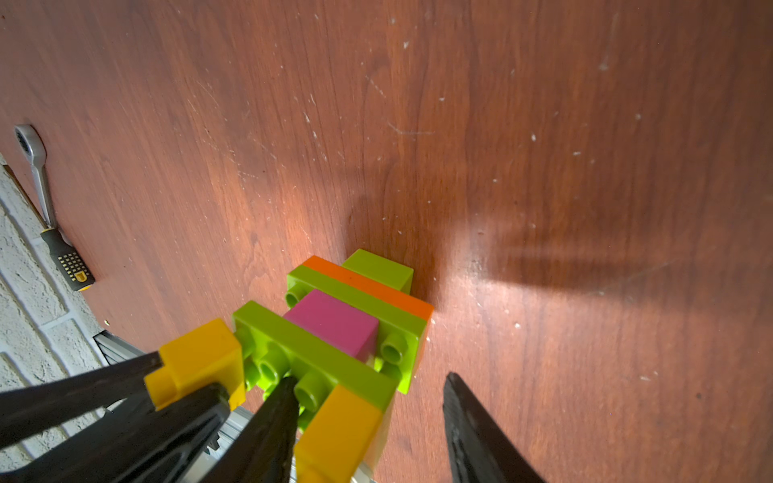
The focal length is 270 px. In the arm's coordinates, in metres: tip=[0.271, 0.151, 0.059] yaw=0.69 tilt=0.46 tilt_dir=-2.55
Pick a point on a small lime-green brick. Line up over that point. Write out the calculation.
Small lime-green brick: at (366, 264)
Spot straight below the gripper: (389, 363)
Error right in the image ≈ -0.027 m
Error up in the image ≈ 0.019 m
Image right, in the arm's axes = (cos(yaw), sin(yaw)) = (cos(0.69), sin(0.69)) = (0.771, 0.637)
Image up, in the arm's axes = (-sin(yaw), cos(yaw)) = (-0.637, 0.771)
Move = error right × image right + error up × image up = -0.027 × (0.771, 0.637) + 0.019 × (-0.637, 0.771) = (-0.033, -0.003) m
Goal = tip + move = (0.271, 0.151) + (-0.033, -0.003) = (0.238, 0.148) m
Length of the move = √((-0.033)² + (-0.003)²) = 0.033 m
Already lined up (within 0.02 m)? 0.033 ≥ 0.02, so no
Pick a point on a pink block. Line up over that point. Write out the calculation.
Pink block: at (328, 317)
Spot straight below the gripper: (389, 363)
Error right in the image ≈ -0.022 m
Error up in the image ≈ 0.019 m
Image right, in the arm's axes = (cos(yaw), sin(yaw)) = (cos(0.69), sin(0.69)) = (0.771, 0.637)
Image up, in the arm's axes = (-sin(yaw), cos(yaw)) = (-0.637, 0.771)
Move = error right × image right + error up × image up = -0.022 × (0.771, 0.637) + 0.019 × (-0.637, 0.771) = (-0.029, 0.001) m
Goal = tip + move = (0.271, 0.151) + (-0.029, 0.001) = (0.242, 0.152) m
Length of the move = √((-0.029)² + 0.001²) = 0.029 m
Already lined up (within 0.02 m)? 0.029 ≥ 0.02, so no
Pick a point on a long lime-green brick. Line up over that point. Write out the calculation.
Long lime-green brick: at (261, 326)
Spot straight below the gripper: (389, 363)
Error right in the image ≈ -0.038 m
Error up in the image ≈ 0.021 m
Image right, in the arm's axes = (cos(yaw), sin(yaw)) = (cos(0.69), sin(0.69)) = (0.771, 0.637)
Image up, in the arm's axes = (-sin(yaw), cos(yaw)) = (-0.637, 0.771)
Move = error right × image right + error up × image up = -0.038 × (0.771, 0.637) + 0.021 × (-0.637, 0.771) = (-0.043, -0.008) m
Goal = tip + move = (0.271, 0.151) + (-0.043, -0.008) = (0.228, 0.143) m
Length of the move = √((-0.043)² + (-0.008)²) = 0.044 m
Already lined up (within 0.02 m)? 0.044 ≥ 0.02, so no
